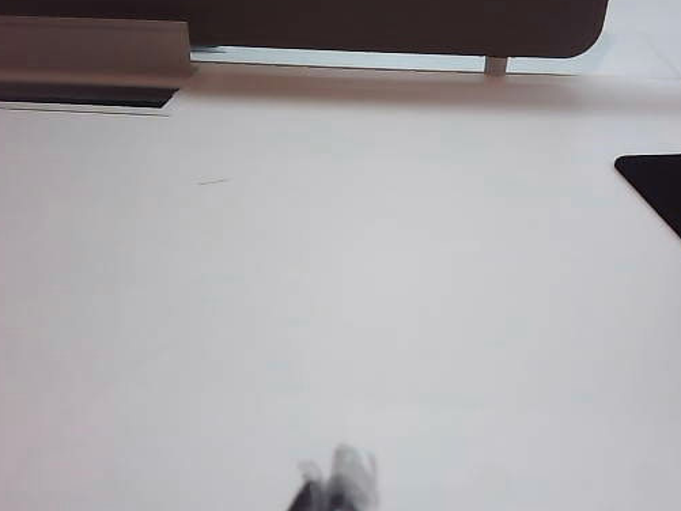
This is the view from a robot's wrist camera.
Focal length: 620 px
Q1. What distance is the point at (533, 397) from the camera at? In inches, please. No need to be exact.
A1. Approximately 11 inches.

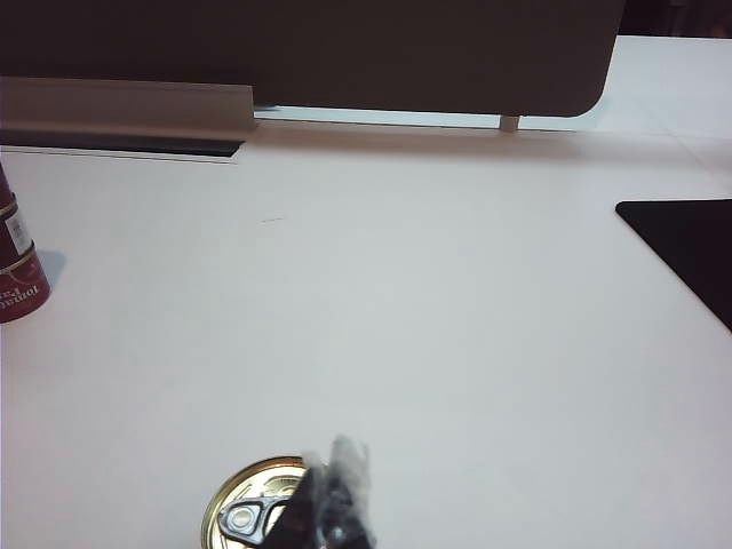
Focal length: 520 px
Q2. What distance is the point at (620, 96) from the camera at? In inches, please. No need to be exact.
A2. Approximately 33 inches.

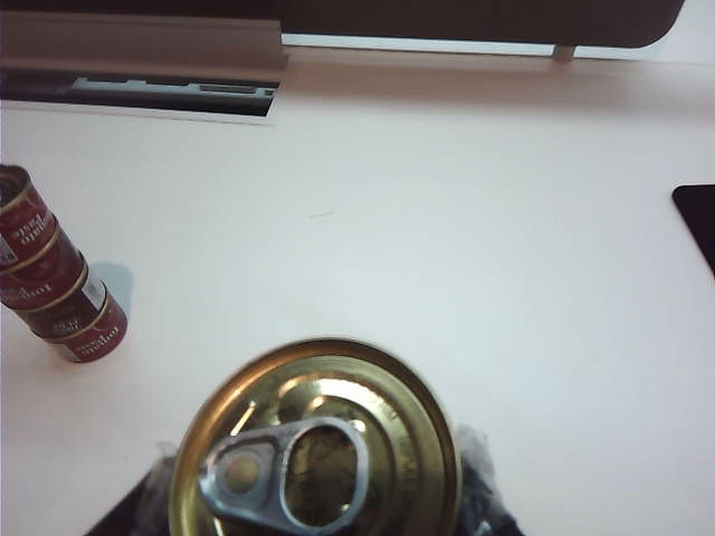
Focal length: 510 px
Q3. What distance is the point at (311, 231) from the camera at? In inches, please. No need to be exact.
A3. Approximately 18 inches.

